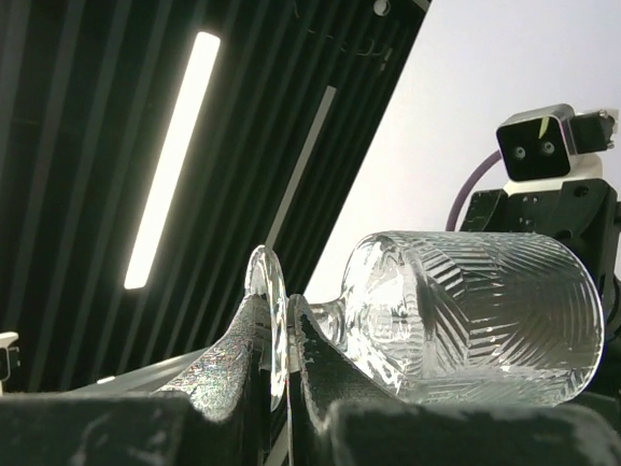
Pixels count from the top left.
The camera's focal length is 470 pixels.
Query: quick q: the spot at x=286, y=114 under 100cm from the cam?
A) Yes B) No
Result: B
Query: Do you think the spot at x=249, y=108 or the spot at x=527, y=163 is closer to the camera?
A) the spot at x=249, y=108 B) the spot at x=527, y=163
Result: B
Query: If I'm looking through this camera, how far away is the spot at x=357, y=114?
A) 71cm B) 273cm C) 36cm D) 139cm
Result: B
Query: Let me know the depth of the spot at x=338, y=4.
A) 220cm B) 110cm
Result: A
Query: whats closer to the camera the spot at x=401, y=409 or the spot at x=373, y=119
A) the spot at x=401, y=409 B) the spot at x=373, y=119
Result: A
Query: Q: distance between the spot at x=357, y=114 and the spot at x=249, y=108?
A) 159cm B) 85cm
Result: B
